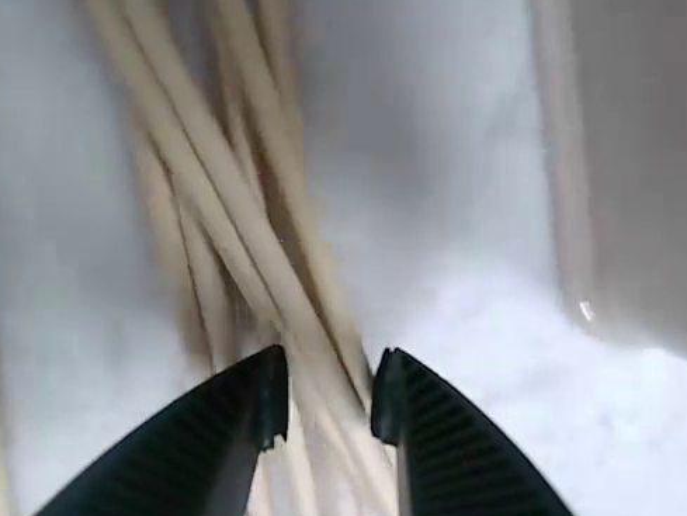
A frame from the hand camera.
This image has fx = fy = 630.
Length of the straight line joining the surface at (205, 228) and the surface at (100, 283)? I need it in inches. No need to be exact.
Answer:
1
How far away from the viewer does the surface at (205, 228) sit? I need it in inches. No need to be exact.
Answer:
5
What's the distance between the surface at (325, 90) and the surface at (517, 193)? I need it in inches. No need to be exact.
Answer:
2
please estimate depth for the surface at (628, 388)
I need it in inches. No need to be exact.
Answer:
6
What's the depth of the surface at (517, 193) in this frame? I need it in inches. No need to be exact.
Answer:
6
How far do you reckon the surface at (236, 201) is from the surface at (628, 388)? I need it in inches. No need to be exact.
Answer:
4
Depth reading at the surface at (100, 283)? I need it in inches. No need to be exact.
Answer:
5
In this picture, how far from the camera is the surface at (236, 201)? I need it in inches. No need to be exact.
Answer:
5
